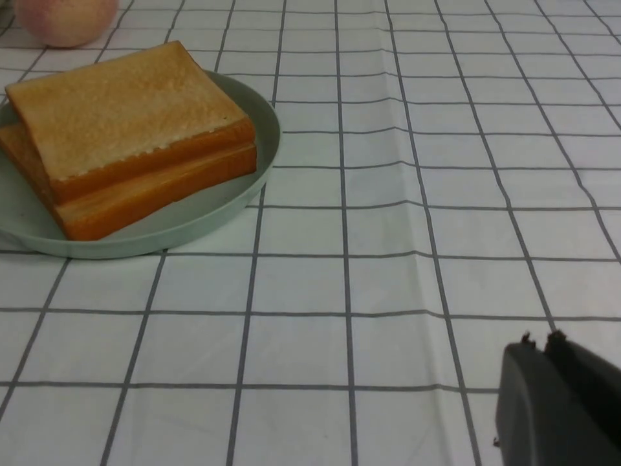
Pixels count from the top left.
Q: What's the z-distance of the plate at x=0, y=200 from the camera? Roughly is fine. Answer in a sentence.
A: The plate at x=0, y=200 is at a depth of 34 cm.
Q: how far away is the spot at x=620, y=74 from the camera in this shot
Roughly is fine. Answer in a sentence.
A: The estimated depth of the spot at x=620, y=74 from the camera is 45 cm.
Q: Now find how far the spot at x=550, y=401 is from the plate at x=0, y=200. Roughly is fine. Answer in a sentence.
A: The 3D distance between the plate at x=0, y=200 and the spot at x=550, y=401 comes to 33 cm.
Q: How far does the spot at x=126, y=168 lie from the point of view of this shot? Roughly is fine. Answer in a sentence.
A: The distance between the lens and the spot at x=126, y=168 is 31 cm.
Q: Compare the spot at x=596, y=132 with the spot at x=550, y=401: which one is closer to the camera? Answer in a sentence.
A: For the spot at x=596, y=132 versus the spot at x=550, y=401, closer to the camera is the spot at x=550, y=401.
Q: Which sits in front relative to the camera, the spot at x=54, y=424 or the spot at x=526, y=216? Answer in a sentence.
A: Between the spot at x=54, y=424 and the spot at x=526, y=216, the one that comes first in depth is the spot at x=54, y=424.
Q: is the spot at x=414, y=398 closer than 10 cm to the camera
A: Nope
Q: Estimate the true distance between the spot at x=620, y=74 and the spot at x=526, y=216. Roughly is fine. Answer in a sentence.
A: The straight-line distance between the spot at x=620, y=74 and the spot at x=526, y=216 is 20 cm.
